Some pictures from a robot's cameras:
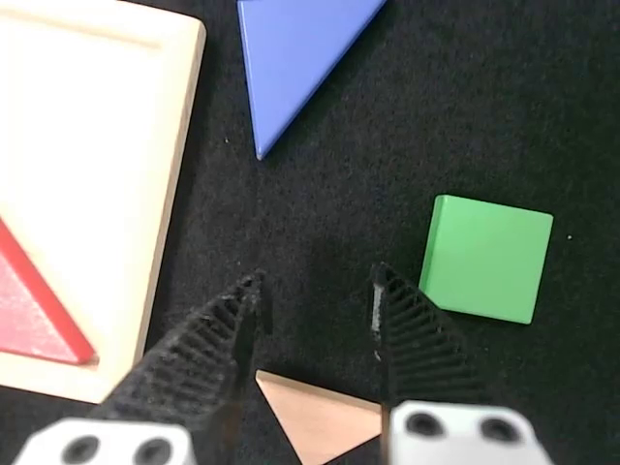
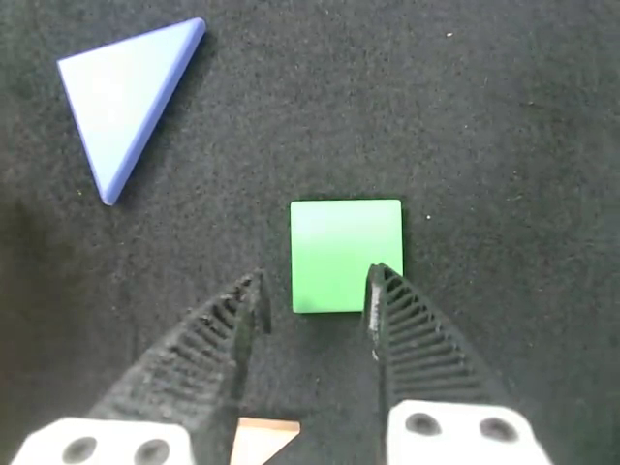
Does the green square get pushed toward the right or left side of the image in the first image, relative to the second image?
right
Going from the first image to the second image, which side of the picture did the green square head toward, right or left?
left
